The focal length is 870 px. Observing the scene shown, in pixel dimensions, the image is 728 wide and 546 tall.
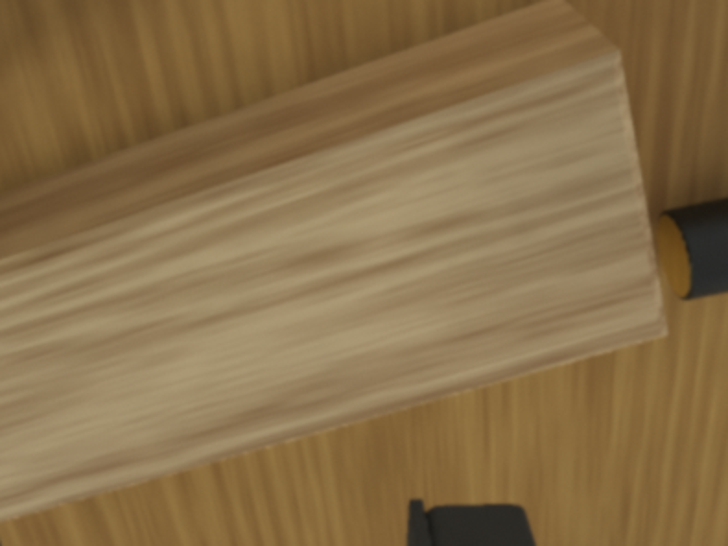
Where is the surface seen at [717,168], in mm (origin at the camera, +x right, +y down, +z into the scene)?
(54, -16, 139)

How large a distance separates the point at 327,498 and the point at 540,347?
0.068 meters

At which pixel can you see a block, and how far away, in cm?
(279, 268), 11.0 cm

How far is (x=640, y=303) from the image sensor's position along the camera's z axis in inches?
4.62

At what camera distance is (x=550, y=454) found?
0.552 feet

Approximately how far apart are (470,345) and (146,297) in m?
0.044

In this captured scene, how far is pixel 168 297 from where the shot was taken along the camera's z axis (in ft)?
0.364

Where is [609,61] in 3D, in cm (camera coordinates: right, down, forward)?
(2.7, -2.4, 10.1)

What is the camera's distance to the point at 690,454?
0.561 ft

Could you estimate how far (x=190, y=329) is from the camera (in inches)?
4.48

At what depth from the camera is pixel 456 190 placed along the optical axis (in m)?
0.107

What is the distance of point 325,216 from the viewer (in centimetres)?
10.7

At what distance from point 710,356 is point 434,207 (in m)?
0.077

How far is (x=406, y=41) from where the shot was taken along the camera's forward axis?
0.409 ft

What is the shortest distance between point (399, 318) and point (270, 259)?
19mm
